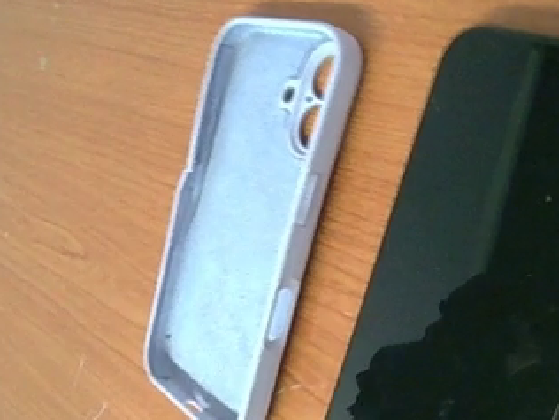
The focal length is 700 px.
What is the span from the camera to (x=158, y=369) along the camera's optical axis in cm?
29.2

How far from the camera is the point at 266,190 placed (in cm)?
26.0

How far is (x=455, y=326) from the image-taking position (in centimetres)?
18.7

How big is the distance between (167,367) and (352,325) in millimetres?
102

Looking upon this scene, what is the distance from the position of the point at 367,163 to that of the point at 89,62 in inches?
8.50

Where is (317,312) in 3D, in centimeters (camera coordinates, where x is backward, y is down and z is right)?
(-23.7, 3.6, 1.3)

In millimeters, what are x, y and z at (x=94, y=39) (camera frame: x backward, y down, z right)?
(-386, -90, -98)

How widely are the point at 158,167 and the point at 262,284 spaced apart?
96 millimetres

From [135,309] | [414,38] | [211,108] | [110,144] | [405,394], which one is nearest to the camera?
[405,394]

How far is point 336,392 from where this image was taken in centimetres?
21.7

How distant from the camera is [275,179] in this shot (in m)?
0.257

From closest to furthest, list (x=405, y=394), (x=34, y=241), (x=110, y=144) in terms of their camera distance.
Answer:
(x=405, y=394) < (x=110, y=144) < (x=34, y=241)

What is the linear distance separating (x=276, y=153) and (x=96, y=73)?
0.535 ft

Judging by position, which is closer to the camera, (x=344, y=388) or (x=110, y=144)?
(x=344, y=388)

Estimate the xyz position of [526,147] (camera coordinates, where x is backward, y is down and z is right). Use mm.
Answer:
(-177, -16, 64)

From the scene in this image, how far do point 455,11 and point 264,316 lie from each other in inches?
4.52

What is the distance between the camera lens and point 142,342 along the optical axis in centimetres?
31.8

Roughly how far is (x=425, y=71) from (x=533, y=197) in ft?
0.200

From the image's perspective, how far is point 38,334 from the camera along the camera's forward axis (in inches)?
15.85

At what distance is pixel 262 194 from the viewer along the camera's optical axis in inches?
10.29

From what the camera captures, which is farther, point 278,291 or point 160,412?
point 160,412

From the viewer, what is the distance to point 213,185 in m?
0.284

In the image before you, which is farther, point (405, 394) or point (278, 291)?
point (278, 291)
